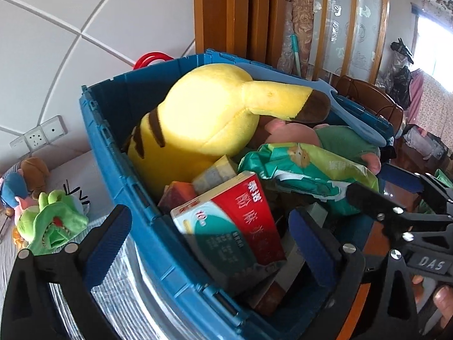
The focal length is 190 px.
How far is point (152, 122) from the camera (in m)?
0.250
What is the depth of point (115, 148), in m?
0.206
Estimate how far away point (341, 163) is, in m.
0.141
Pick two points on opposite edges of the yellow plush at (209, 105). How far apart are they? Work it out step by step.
Physical size ~ 11.8 cm
Edge pixels: (188, 72), (239, 152)
Size in the image = sqrt((239 - 188)**2 + (152 - 72)**2) = 95 px
